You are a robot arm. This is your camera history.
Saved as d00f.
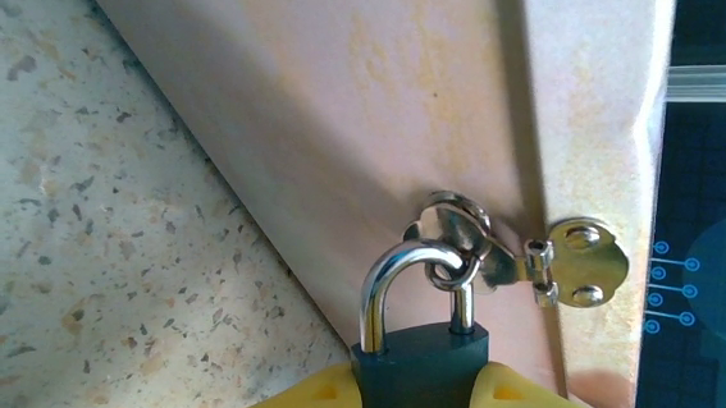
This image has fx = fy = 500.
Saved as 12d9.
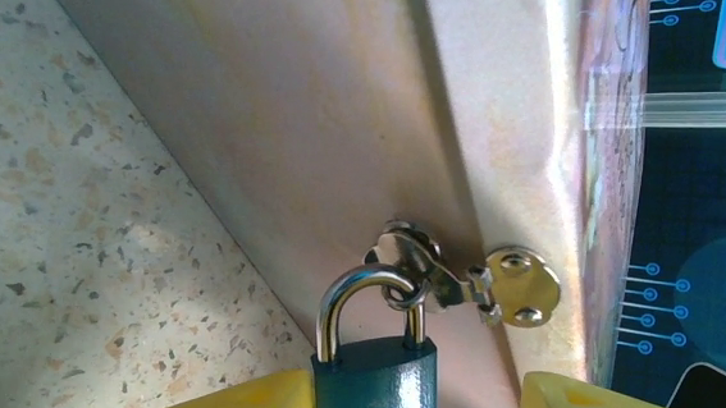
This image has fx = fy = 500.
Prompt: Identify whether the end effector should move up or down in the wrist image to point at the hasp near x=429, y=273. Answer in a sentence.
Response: Nudge it up.

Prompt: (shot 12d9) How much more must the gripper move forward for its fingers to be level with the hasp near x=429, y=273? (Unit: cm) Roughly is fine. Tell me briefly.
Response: 1 centimeter from the fingertips.

